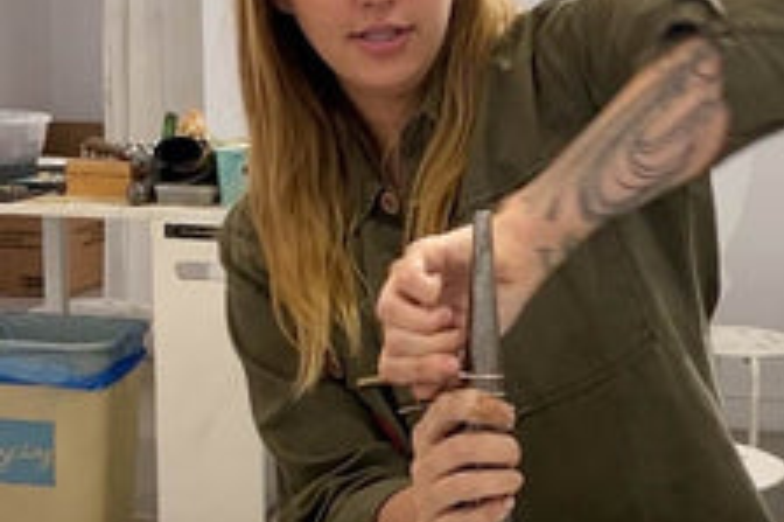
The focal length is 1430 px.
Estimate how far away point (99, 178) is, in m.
3.27
